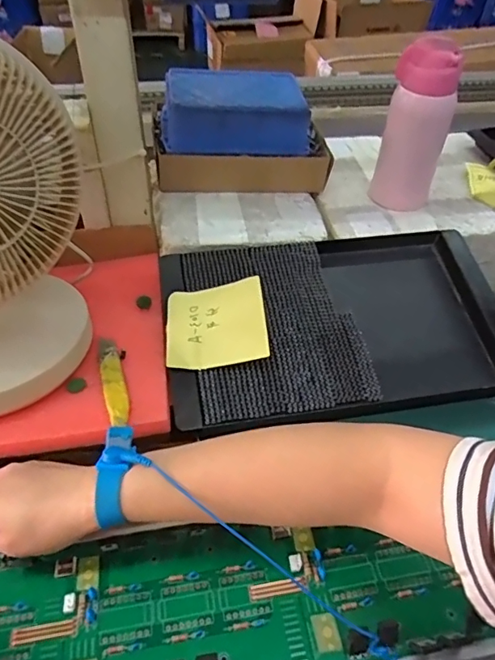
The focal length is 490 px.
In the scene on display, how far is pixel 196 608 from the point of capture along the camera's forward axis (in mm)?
380

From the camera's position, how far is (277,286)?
0.546 metres

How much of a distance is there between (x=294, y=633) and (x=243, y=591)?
48 millimetres

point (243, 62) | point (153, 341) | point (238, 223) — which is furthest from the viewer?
point (243, 62)

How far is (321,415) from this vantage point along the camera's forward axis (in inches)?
18.79

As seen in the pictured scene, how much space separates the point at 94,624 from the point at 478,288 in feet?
1.681

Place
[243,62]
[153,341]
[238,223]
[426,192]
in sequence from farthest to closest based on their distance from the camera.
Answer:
[243,62]
[426,192]
[238,223]
[153,341]

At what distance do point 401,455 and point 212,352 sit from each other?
0.739 ft

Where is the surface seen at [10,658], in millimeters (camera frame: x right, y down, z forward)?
(-171, 237, 354)

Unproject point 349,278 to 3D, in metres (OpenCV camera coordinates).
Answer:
(0.119, -0.060, 0.574)

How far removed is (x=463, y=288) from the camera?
580 mm

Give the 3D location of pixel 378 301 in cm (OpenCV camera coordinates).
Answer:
(15.1, -3.3, 56.8)

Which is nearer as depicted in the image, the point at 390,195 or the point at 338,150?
the point at 390,195

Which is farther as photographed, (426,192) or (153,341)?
(426,192)

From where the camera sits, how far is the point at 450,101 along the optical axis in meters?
0.584

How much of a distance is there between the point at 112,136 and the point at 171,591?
44.9 cm

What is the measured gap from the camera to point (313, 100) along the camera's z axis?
45.43 inches

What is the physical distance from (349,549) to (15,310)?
375mm

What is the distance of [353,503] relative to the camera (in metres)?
0.326

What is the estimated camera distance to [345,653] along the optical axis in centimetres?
36.1

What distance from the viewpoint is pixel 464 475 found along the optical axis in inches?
11.41

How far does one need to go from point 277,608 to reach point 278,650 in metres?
0.028

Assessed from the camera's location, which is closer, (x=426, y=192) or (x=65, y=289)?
(x=65, y=289)
